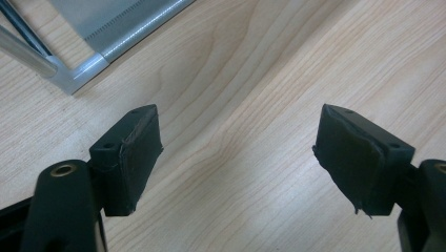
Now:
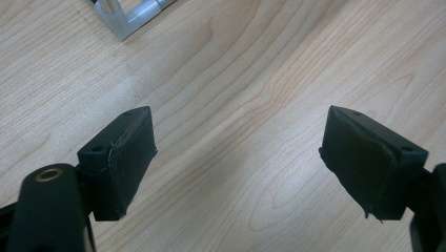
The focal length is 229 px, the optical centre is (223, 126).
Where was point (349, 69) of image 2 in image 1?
[304, 115]
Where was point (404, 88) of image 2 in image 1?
hidden
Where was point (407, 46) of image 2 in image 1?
[367, 88]
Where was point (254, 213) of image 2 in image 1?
out of view
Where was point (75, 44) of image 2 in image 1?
[25, 100]
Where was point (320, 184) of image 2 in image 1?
[269, 238]
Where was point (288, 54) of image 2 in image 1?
[239, 101]
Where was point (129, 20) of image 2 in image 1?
[75, 77]
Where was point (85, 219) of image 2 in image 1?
on the gripper
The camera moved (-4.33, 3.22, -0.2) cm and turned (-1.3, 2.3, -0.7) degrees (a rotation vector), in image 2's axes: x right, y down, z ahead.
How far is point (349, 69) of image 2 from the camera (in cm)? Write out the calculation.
Match in image 1: (304, 115)
Lens distortion: small
With the camera's turn undone = (304, 115) rotated by (1.3, -2.3, 0.7) degrees = (294, 111)
Disparity in x = 294 − 349 = -55 px
Pixels from centre = 294 − 223 = 71 px
Depth = (focal length × move right − pixels from centre × move ahead) / disparity = (229 × (-4.33) − 71 × (-0.2)) / (-55) = (-991.57 − (-14.2)) / (-55) = -977.37 / (-55) = 17.8 cm
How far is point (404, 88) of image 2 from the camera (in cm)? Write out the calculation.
Match in image 1: hidden, so can't triangulate
Depth ≈ 17.7 cm
